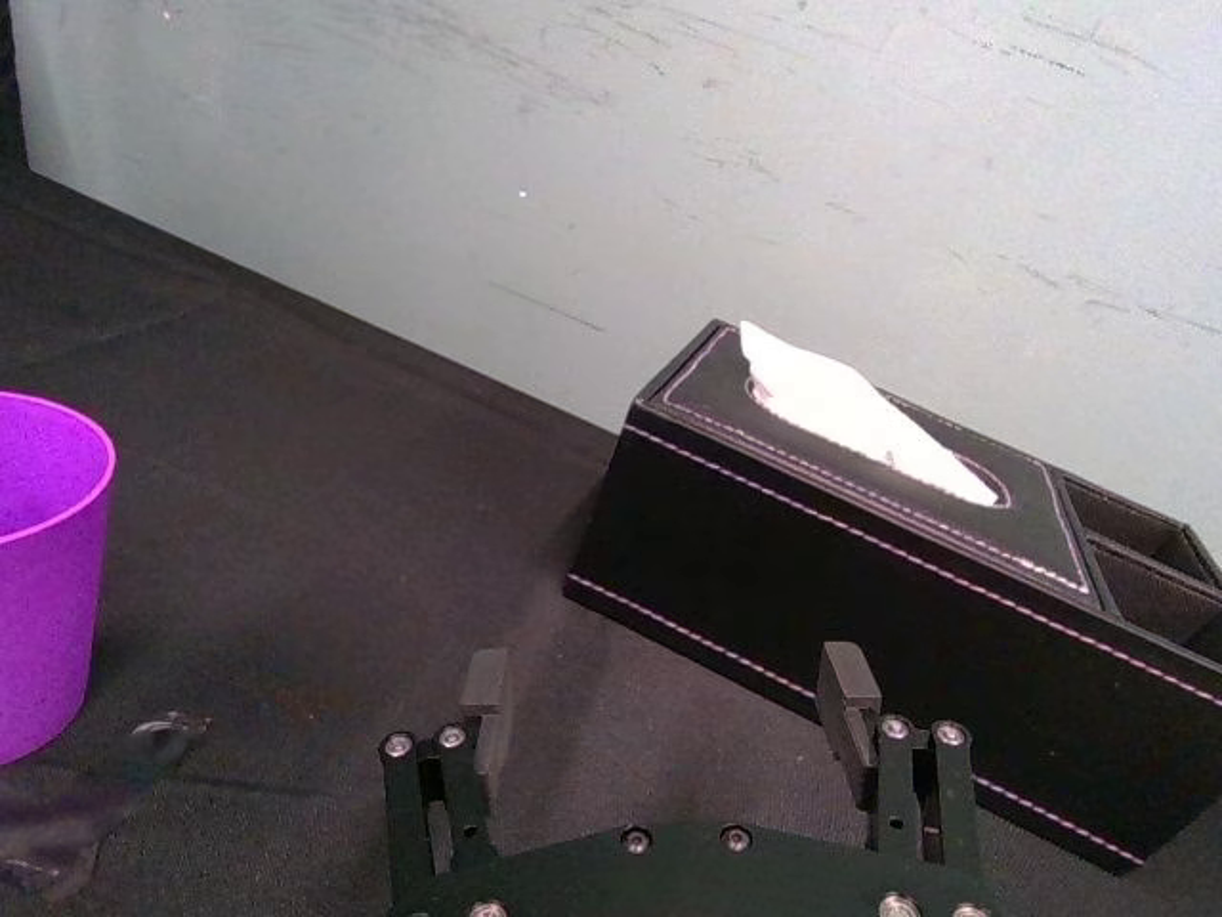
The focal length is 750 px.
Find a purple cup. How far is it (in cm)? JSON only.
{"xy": [39, 575], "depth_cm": 16.4}
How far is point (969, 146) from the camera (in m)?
0.539
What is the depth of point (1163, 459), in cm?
57.7
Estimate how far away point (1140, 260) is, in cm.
52.9
